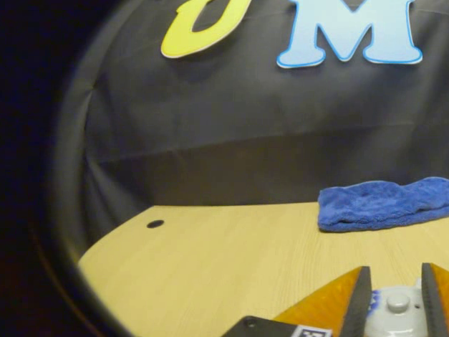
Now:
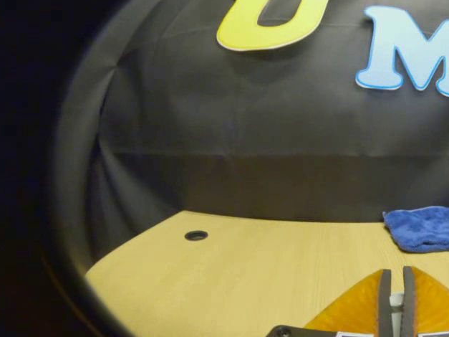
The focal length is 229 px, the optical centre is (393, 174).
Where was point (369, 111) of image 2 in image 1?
[292, 90]
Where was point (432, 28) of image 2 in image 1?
[360, 0]
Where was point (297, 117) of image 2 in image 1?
[228, 106]
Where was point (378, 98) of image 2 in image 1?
[302, 76]
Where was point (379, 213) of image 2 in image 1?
[317, 191]
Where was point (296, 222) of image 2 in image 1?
[240, 207]
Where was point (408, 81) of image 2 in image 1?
[331, 54]
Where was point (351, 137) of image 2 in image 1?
[277, 118]
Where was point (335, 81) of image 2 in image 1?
[260, 67]
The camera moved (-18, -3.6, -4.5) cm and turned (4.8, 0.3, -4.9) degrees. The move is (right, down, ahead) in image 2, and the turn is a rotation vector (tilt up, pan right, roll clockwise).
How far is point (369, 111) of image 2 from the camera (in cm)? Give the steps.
Same point in image 1: (292, 90)
Lens distortion: too large to triangulate
Depth by eye ≈ 57.9 cm
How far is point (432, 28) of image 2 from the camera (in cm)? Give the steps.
Same point in image 1: (360, 0)
Lens distortion: too large to triangulate
Depth by eye ≈ 59.5 cm
